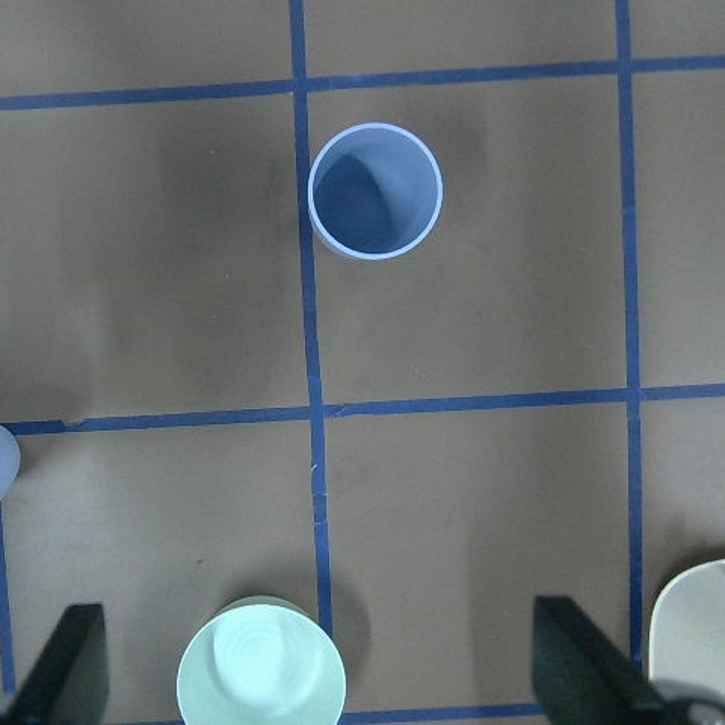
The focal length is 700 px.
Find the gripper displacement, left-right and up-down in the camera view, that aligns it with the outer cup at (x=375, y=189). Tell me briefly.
Go 6.8 cm right and 14.3 cm up.
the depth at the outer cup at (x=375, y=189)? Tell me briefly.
The depth is 50.9 cm.
